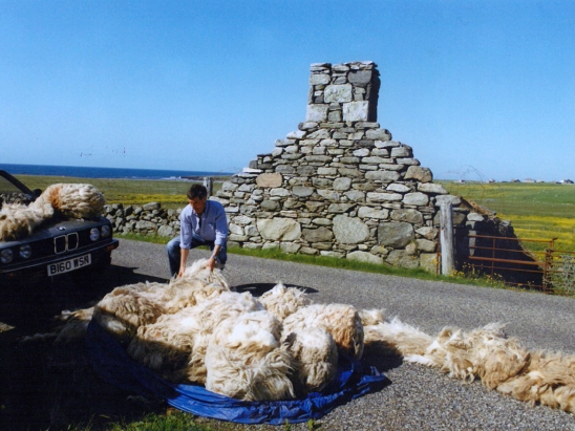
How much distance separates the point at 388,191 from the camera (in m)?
11.8

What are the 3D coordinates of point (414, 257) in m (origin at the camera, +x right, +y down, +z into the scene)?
(2.96, 0.97, 11.46)

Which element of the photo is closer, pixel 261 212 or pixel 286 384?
pixel 286 384

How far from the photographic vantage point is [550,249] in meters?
10.8

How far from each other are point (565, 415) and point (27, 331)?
5.20m

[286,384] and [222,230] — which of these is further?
[222,230]

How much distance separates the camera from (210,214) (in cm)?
719

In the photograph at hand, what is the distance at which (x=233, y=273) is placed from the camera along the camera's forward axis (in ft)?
32.0

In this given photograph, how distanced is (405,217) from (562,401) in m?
7.77

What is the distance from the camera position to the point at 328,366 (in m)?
3.97

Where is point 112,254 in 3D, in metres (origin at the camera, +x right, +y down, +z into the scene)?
(-3.92, 0.87, 11.15)

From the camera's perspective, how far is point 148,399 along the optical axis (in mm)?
3811

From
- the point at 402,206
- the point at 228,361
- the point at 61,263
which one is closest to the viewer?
the point at 228,361

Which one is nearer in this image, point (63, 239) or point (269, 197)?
point (63, 239)

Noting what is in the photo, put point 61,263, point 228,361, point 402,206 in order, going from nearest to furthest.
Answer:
point 228,361
point 61,263
point 402,206

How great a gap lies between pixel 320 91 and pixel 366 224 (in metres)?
3.57

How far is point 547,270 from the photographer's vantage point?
419 inches

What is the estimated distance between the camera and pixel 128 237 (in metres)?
14.9

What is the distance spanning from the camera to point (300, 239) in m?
12.8

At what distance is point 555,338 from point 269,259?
21.9ft

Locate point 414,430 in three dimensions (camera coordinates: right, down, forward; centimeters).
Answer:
(93, 157, 360)

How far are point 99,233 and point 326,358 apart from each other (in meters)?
4.28

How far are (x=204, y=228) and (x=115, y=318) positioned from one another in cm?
300
